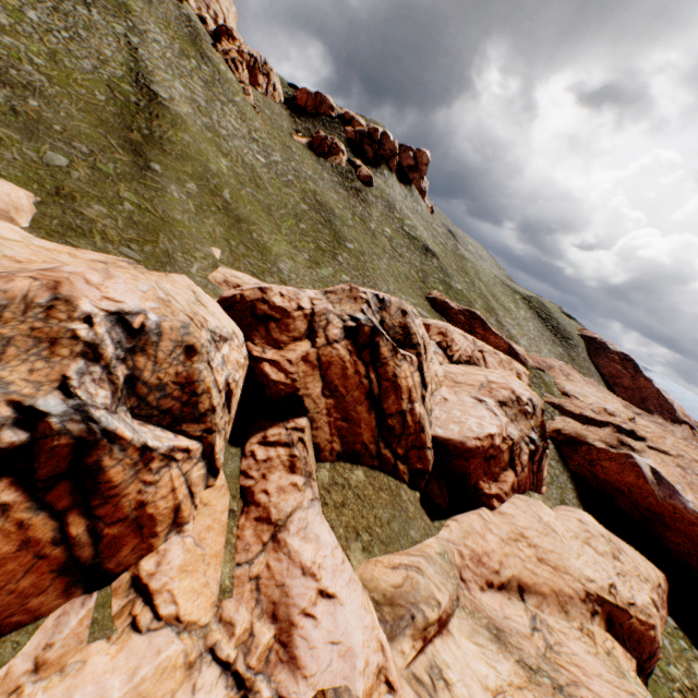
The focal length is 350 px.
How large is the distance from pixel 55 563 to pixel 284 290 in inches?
604

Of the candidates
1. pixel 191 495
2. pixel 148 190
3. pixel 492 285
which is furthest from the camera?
pixel 492 285

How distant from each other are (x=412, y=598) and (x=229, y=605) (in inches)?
303

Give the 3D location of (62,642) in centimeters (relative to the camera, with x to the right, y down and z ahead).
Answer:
(-832, 855, 1015)

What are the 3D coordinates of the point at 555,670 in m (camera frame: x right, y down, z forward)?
(9.90, 15.39, 16.72)

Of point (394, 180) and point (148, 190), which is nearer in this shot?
point (148, 190)

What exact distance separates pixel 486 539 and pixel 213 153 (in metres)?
39.0

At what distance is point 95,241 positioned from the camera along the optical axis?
65.8 feet

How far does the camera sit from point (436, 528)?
2173 centimetres

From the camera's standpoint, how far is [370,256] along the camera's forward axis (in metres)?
42.7

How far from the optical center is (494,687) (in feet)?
49.3

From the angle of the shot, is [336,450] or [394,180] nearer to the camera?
[336,450]

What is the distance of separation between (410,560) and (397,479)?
538 centimetres

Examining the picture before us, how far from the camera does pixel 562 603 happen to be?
834 inches

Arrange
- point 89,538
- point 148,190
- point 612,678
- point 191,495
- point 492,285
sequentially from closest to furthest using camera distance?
point 89,538 → point 191,495 → point 612,678 → point 148,190 → point 492,285

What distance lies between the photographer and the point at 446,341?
36.5 metres

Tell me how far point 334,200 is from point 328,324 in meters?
33.1

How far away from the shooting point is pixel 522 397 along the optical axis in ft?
98.4

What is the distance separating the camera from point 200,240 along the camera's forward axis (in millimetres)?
25734

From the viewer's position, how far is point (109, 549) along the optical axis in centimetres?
1120

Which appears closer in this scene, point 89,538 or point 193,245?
point 89,538

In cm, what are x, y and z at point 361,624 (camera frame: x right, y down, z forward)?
(48, 1060, 1344)

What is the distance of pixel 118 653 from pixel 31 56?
123 ft
